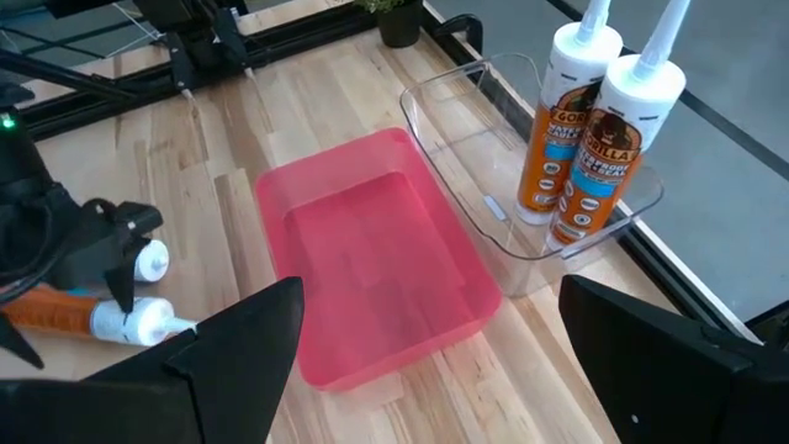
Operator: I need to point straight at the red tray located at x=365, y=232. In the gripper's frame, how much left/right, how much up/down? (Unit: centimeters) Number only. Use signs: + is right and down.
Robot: (-5.5, 12.6)
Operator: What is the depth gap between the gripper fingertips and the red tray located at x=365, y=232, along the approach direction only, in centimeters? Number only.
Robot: 35.2
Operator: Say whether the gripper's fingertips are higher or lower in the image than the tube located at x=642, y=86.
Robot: Lower
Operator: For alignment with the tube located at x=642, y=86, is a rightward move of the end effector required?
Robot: Yep
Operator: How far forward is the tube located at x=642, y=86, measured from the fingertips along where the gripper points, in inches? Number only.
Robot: 7.1
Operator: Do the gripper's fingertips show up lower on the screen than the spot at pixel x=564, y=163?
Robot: Yep
